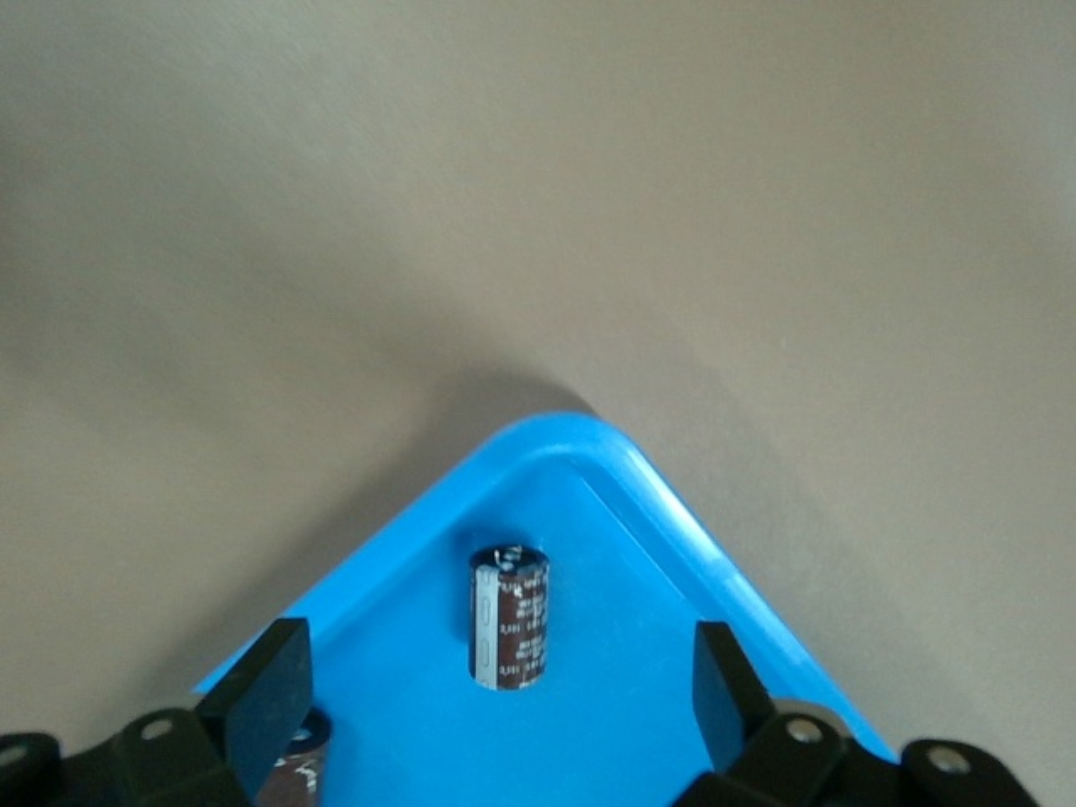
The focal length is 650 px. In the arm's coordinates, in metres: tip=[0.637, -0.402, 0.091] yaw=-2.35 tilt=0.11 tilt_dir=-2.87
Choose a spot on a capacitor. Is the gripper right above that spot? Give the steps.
Capacitor: at (510, 575)
Going straight down, the gripper lands at: (495, 543)
Gap right in the picture ≈ 0.005 m
Gap up in the picture ≈ -0.006 m
Picture right, in the arm's axes = (cos(yaw), sin(yaw)) = (cos(-2.35), sin(-2.35)) = (-0.703, -0.711)
Picture up, in the arm's axes = (-sin(yaw), cos(yaw)) = (0.711, -0.703)
Move = gap right × picture right + gap up × picture up = 0.005 × (-0.703, -0.711) + (-0.006) × (0.711, -0.703) = (-0.008, 0.001) m
Target = tip + move = (0.637, -0.402) + (-0.008, 0.001) = (0.629, -0.401) m
Distance to move = √((-0.008)² + 0.001²) = 0.008 m
Lined up (within 0.02 m)? 0.008 < 0.02, so yes
